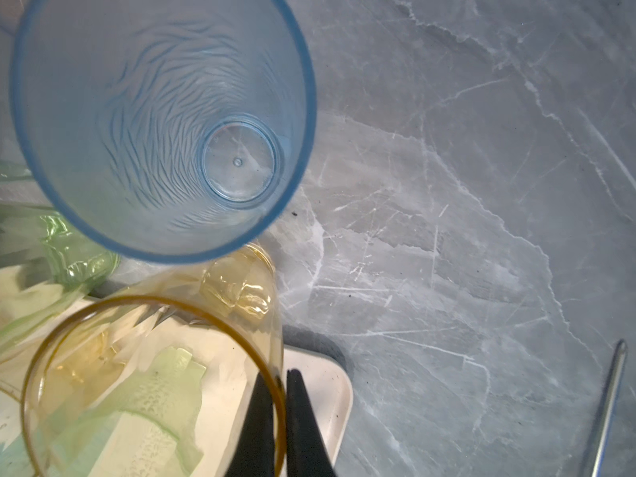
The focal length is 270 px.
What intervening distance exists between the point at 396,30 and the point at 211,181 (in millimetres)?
178

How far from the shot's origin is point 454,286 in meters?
0.247

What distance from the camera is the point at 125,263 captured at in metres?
0.201

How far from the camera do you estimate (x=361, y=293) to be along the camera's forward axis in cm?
23.5

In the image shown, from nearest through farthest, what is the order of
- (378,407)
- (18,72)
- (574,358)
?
(18,72) < (378,407) < (574,358)

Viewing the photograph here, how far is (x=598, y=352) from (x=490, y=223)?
0.154 meters

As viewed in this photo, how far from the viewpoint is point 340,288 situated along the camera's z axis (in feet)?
0.760

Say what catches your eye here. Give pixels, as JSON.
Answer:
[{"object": "blue glass", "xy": [160, 123]}, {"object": "tall yellow glass", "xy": [235, 289]}]

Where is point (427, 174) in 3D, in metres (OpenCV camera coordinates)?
(0.086, -0.049, 0.228)

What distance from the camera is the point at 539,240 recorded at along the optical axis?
251 mm

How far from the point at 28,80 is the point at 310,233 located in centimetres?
17.8

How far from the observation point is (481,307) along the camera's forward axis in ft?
0.831

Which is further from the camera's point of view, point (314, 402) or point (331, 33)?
point (314, 402)

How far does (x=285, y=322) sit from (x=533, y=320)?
0.716ft

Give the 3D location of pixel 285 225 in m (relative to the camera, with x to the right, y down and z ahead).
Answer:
(-0.028, -0.010, 0.217)

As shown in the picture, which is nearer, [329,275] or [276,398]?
[276,398]

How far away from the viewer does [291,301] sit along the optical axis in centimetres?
22.7

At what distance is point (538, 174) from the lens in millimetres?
242
